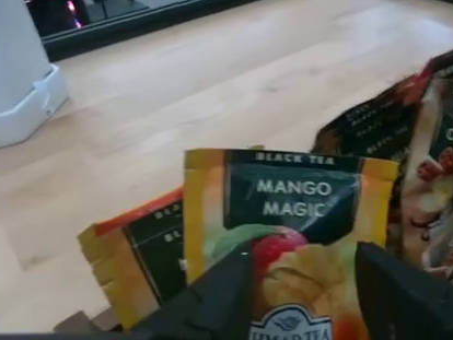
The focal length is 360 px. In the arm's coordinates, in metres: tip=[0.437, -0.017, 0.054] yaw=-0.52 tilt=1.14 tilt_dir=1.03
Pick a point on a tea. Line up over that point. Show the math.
Tea: pixel (292, 262)
Going straight down, the gripper lands at: (301, 252)
Offset right in the picture: about -0.003 m
Offset up in the picture: about -0.010 m
Picture right, in the arm's axes = (cos(yaw), sin(yaw)) = (cos(-0.52), sin(-0.52)) = (0.868, -0.497)
Picture up, in the arm's axes = (-sin(yaw), cos(yaw)) = (0.497, 0.868)
Move = offset right * picture right + offset up * picture up = -0.003 * (0.868, -0.497) + (-0.010) * (0.497, 0.868) = (-0.008, -0.007) m
Target = tip + move = (0.437, -0.017) + (-0.008, -0.007) = (0.429, -0.024) m
Length of the move = sqrt((-0.008)^2 + (-0.007)^2) = 0.011 m
Lined up to begin with (within 0.02 m)? 0.011 < 0.02, so yes
